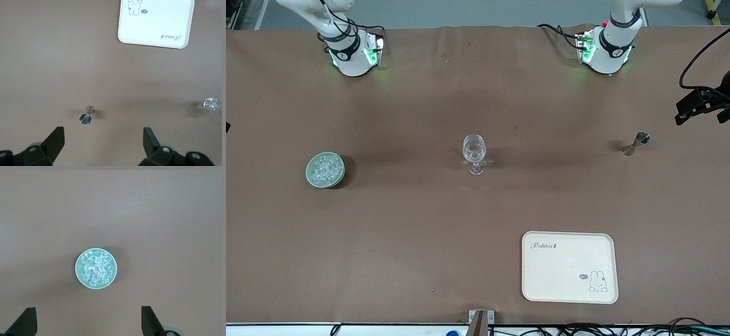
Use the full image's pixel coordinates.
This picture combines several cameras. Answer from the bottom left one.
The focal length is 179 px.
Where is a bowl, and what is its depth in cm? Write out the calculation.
Location: (79, 260)
Edge pixels: (75, 268), (117, 268)
Size in pixels = 117 - 75 = 42 px
Physical size ≈ 13.5 cm
Depth = focal length × physical size / size in pixels = 179 × 13.5 / 42 = 57.5 cm
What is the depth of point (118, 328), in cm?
64.6
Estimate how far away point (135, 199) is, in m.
0.59
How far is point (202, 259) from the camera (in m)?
0.61
